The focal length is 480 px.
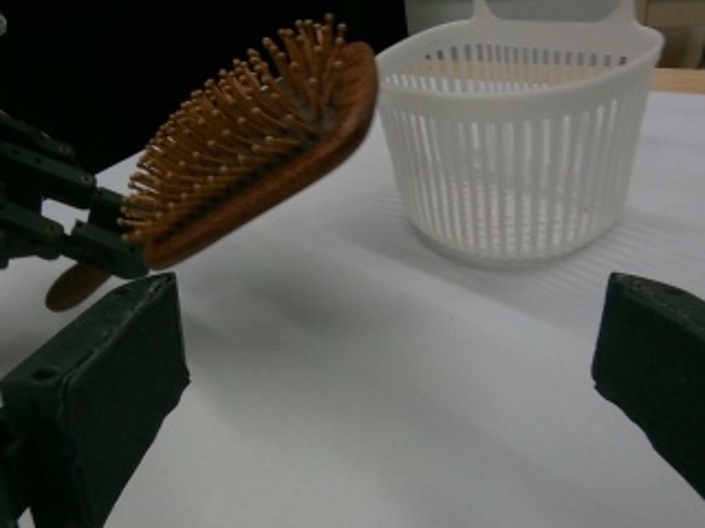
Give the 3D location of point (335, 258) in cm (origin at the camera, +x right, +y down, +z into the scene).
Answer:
(-1.0, -0.3, 29.2)

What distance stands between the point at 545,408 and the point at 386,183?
0.20 meters

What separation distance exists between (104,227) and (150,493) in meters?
0.14

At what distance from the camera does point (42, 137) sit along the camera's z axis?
24.7 cm

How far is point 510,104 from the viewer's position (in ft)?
0.63

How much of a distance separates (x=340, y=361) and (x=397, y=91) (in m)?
0.13

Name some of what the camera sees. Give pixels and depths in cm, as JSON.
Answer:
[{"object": "basket", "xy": [518, 141], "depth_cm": 20.2}, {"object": "hairbrush", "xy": [254, 141], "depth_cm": 18.9}]

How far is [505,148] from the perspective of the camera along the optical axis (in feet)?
0.67

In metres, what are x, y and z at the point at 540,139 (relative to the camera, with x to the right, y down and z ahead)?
(0.078, -0.052, 0.199)

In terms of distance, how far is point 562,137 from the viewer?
20.0 centimetres

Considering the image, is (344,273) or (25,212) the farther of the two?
(344,273)

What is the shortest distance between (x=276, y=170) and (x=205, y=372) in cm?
11.9

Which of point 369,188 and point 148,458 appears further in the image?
point 369,188

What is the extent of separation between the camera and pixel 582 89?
0.612ft

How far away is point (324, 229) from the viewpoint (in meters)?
0.32

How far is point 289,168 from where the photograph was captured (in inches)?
6.98

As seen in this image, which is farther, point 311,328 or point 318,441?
point 311,328

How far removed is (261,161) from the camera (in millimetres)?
185
